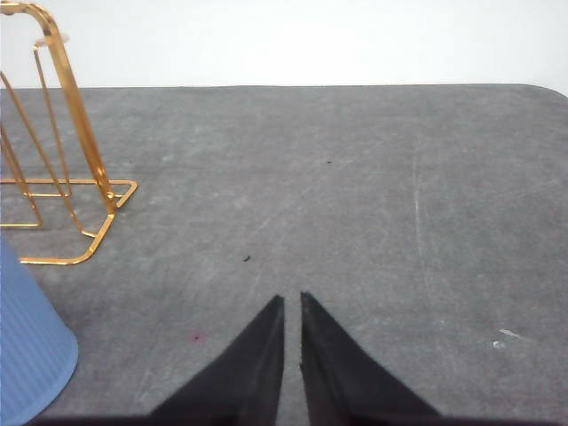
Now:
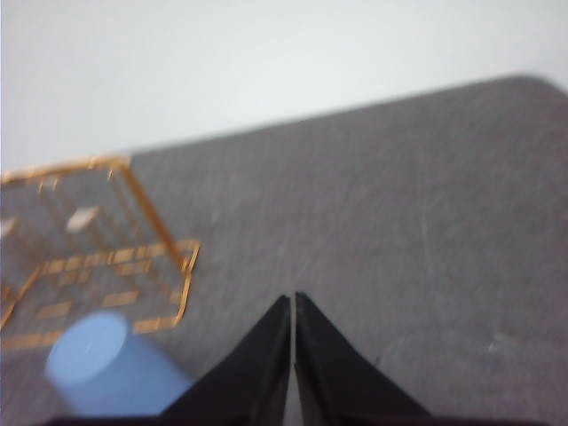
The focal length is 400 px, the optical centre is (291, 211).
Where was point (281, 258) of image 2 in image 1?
[237, 211]
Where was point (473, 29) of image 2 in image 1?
[489, 23]
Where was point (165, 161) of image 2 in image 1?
[123, 103]
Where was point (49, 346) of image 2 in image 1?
out of view
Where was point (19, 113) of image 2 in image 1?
out of view
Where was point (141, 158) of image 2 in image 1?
[97, 96]
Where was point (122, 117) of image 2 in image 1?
[84, 47]
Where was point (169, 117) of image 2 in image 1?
[140, 58]
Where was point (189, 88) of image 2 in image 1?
[168, 27]
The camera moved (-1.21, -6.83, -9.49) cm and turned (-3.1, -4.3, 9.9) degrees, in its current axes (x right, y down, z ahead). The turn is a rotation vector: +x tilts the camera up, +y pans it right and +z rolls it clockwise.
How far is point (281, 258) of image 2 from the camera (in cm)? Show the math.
Same point in image 1: (237, 211)
Lens distortion: small
With the camera's turn undone = (237, 211) rotated by (3.1, 4.3, -9.9) degrees = (266, 196)
Parallax in y = 196 - 258 = -62 px
Pixels from centre = 196 - 211 = -15 px
Depth = (focal length · move down - pixels from centre · move ahead) / parallax = (400 · (-6.83) - (-15) · (-9.49)) / (-62) = (-2732 - 142.35) / (-62) = -2874.35 / (-62) = 46.4 cm
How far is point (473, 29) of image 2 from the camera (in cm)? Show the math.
Same point in image 1: (489, 23)
Lens distortion: small
With the camera's turn undone = (489, 23) rotated by (3.1, 4.3, -9.9) degrees = (494, -49)
Parallax in y = -49 - 29 = -78 px
Pixels from centre = -49 - 211 = -260 px
Depth = (focal length · move down - pixels from centre · move ahead) / parallax = (400 · (-6.83) - (-260) · (-9.49)) / (-78) = (-2732 - 2467.4) / (-78) = -5199.4 / (-78) = 66.7 cm
